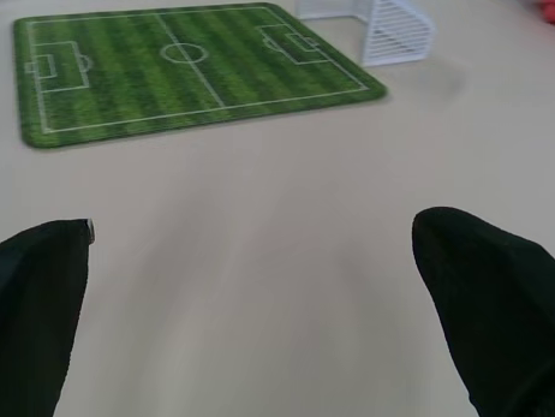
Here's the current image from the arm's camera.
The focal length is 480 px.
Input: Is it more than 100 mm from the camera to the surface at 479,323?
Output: no
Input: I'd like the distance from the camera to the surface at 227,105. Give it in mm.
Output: approximately 292 mm
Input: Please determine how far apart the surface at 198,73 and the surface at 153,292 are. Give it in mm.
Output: approximately 194 mm
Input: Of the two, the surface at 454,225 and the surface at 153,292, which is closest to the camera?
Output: the surface at 454,225
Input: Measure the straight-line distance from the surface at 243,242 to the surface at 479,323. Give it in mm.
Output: approximately 129 mm
